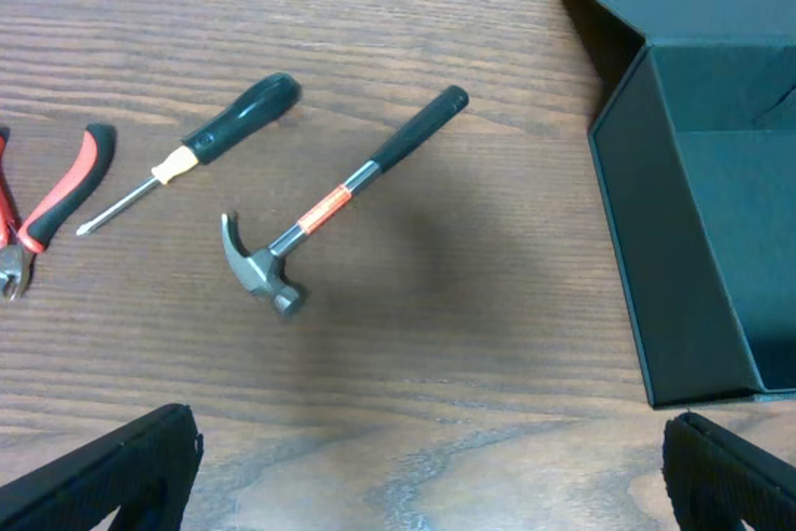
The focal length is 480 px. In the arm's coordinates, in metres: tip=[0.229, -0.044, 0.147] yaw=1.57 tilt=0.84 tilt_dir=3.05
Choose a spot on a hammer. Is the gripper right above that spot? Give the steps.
Hammer: at (258, 267)
Where the gripper would land: (399, 448)
Error right in the picture ≈ -0.078 m
Error up in the picture ≈ 0.089 m
Picture right, in the arm's axes = (cos(yaw), sin(yaw)) = (cos(1.57), sin(1.57)) = (0.001, 1.000)
Picture up, in the arm's axes = (-sin(yaw), cos(yaw)) = (-1.000, 0.001)
Move = error right × picture right + error up × picture up = -0.078 × (0.001, 1.000) + 0.089 × (-1.000, 0.001) = (-0.089, -0.078) m
New position = tip + move = (0.229, -0.044) + (-0.089, -0.078) = (0.140, -0.122) m
Distance to move = √((-0.089)² + (-0.078)²) = 0.118 m
Lined up (within 0.02 m)? 0.118 ≥ 0.02, so no
